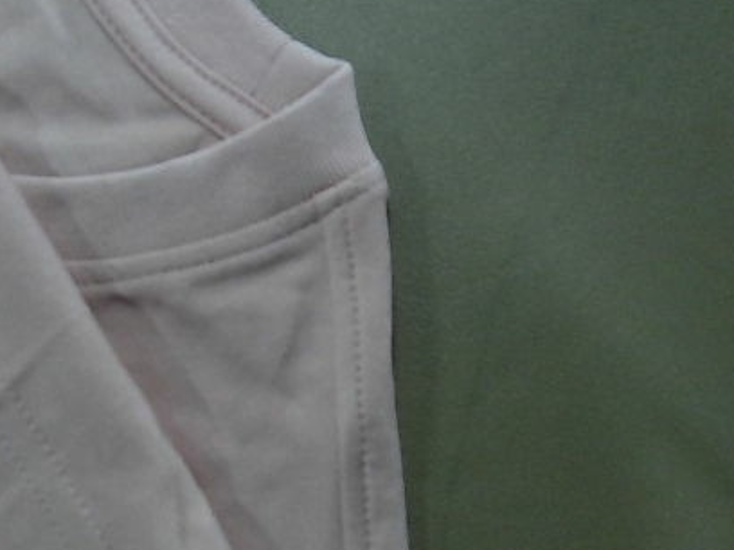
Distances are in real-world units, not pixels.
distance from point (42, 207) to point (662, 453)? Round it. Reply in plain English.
Measured point to point, point (42, 207) and point (662, 453) are 12 cm apart.

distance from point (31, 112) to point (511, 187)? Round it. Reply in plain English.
Measured point to point, point (31, 112) and point (511, 187) are 9 cm apart.

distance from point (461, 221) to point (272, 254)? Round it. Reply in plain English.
Measured point to point, point (461, 221) and point (272, 254) are 4 cm apart.

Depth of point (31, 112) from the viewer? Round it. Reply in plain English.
Point (31, 112) appears at a camera distance of 15 cm.

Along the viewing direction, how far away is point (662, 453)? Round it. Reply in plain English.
The range from the camera to point (662, 453) is 15 cm.

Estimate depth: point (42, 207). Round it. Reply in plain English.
Looking through the camera, point (42, 207) is about 15 cm away.

